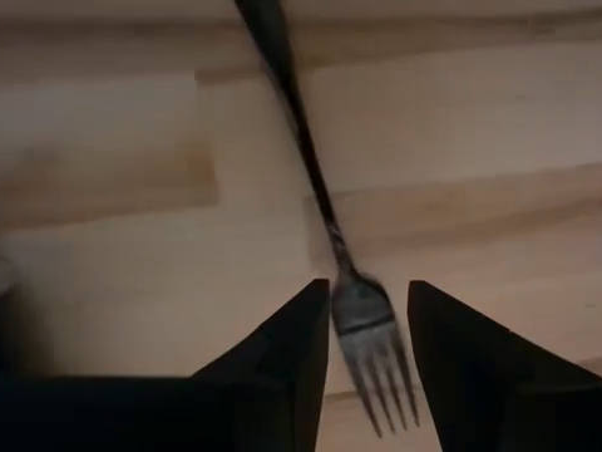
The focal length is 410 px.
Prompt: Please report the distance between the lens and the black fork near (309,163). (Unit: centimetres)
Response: I'd say 14.8 centimetres.

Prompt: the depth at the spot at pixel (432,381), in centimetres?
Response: 8.2 centimetres or so.

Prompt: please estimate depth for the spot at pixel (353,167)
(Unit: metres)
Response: About 0.150 metres from the camera.

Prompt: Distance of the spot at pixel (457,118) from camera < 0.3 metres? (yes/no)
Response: yes

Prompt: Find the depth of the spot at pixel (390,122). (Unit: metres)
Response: Roughly 0.144 metres.

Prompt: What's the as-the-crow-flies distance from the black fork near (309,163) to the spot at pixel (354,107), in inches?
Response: Looks like 1.0 inches.

